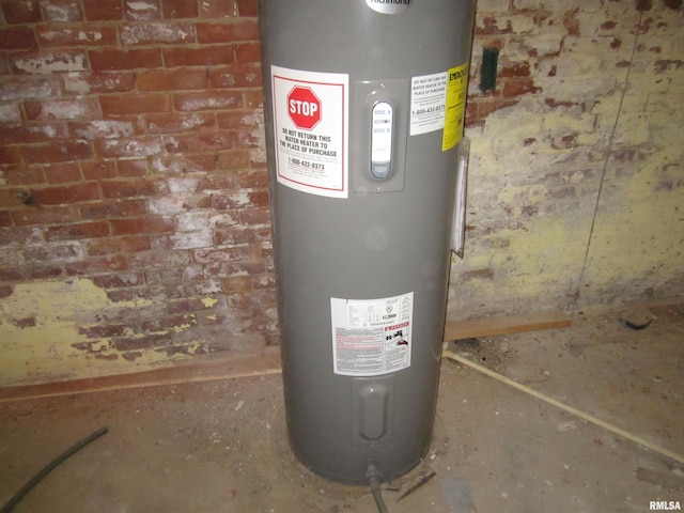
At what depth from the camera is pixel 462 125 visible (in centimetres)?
125

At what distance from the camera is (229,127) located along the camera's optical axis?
5.35 feet

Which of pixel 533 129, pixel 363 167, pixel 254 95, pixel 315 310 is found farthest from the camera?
pixel 533 129

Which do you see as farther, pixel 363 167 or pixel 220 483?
pixel 220 483

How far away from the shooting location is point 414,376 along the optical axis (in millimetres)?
1442

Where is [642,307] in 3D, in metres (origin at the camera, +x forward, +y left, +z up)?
(2.39, -1.43, -0.24)

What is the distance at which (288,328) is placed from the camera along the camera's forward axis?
1433 mm

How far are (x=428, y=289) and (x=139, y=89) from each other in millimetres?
1052

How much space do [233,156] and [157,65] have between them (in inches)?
13.8

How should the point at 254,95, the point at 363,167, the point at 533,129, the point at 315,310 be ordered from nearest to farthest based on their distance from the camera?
1. the point at 363,167
2. the point at 315,310
3. the point at 254,95
4. the point at 533,129

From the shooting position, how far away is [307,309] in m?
1.33

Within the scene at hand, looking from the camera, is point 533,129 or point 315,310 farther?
point 533,129

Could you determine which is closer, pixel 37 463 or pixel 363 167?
pixel 363 167

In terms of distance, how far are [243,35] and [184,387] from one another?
1.33 meters

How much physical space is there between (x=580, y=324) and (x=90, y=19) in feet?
7.44

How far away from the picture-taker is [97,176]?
1639 mm

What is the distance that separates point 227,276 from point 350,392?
73 centimetres

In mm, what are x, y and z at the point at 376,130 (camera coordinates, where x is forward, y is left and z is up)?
(1054, -73, 263)

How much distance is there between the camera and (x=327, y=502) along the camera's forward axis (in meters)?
1.59

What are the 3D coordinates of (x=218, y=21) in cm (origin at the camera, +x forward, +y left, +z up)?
(148, 36, 69)

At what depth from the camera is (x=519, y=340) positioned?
2.24 m

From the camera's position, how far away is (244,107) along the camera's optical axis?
161 centimetres

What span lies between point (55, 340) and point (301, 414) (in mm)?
1050
